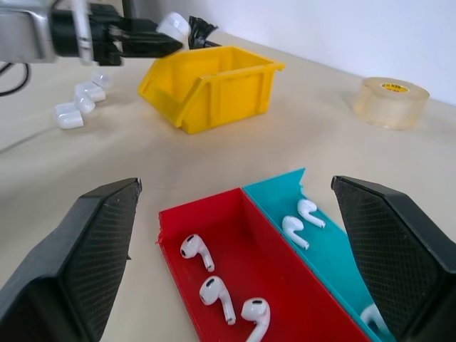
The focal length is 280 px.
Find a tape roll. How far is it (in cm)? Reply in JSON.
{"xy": [392, 101], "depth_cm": 41.6}
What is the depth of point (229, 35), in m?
0.90
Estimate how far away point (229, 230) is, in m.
0.24
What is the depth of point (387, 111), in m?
0.42
